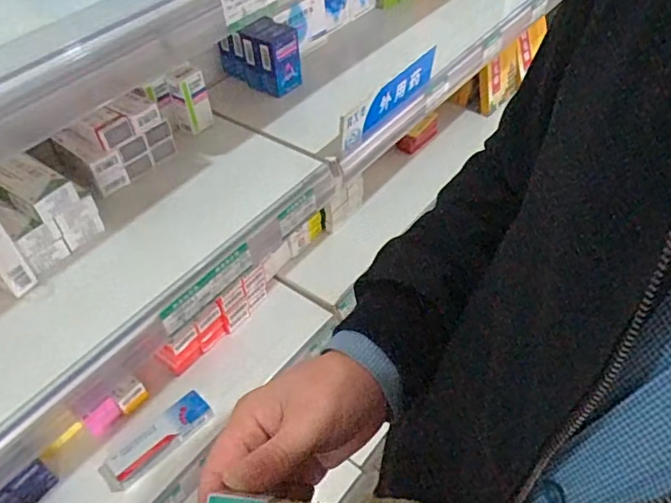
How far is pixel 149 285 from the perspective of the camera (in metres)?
0.594

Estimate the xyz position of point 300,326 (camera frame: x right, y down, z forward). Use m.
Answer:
(-0.053, 0.116, 0.855)

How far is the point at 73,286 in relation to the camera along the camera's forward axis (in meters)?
0.550

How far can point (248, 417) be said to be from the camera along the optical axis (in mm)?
324

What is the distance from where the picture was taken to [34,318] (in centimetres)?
52.5

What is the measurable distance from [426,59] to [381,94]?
0.363ft

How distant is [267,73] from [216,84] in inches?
3.45

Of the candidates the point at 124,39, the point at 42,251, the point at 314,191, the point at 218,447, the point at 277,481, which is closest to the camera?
the point at 277,481

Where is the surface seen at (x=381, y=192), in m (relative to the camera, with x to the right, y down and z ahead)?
(0.089, -0.113, 1.062)

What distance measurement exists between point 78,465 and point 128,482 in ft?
0.244

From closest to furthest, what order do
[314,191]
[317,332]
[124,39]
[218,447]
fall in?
[218,447]
[124,39]
[314,191]
[317,332]

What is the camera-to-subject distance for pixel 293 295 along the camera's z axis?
89.5 cm

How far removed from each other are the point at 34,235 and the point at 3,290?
0.064 metres

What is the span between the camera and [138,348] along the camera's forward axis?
0.510 m

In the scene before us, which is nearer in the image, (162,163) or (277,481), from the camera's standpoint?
(277,481)

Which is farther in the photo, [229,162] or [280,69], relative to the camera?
[280,69]

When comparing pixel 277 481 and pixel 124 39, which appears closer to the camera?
pixel 277 481

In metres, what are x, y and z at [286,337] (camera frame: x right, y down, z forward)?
(-0.074, 0.130, 0.838)

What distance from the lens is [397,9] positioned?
1033mm

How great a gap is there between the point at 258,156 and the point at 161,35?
11.75 inches

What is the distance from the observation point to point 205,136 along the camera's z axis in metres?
0.724

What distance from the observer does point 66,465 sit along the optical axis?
0.707 meters

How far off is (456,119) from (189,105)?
2.411 ft
